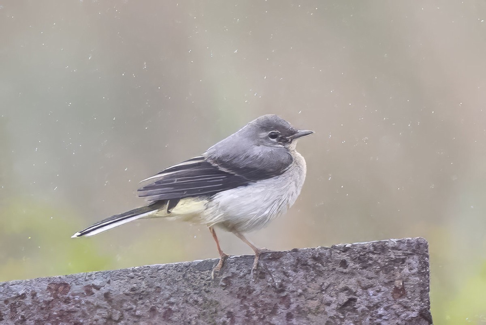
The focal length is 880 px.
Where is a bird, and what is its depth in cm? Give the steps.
Pixel: (225, 184)
Edge pixels: (72, 237), (313, 132)
Size in pixels = sqrt((313 - 72)^2 + (237 - 132)^2) = 263 px
Real size: about 16.0 cm
Depth = focal length * real size / size in pixels = 880 * 16.0 / 263 = 53.5 cm
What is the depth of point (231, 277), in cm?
42.9
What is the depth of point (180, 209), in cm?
52.1
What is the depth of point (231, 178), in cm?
54.1
